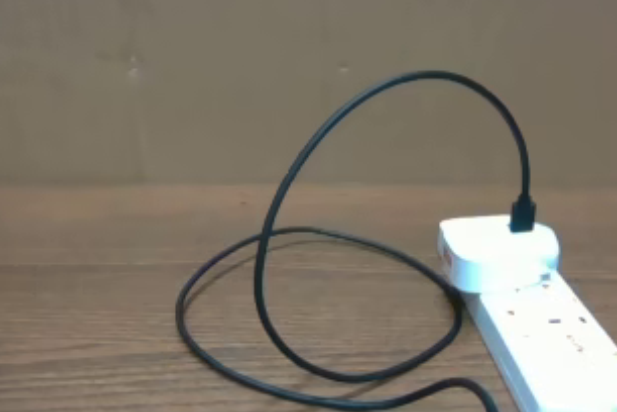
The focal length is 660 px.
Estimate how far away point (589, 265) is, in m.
0.479
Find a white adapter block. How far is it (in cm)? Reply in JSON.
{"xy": [577, 386], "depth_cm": 33.0}
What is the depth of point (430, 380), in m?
0.374
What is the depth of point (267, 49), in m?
0.575
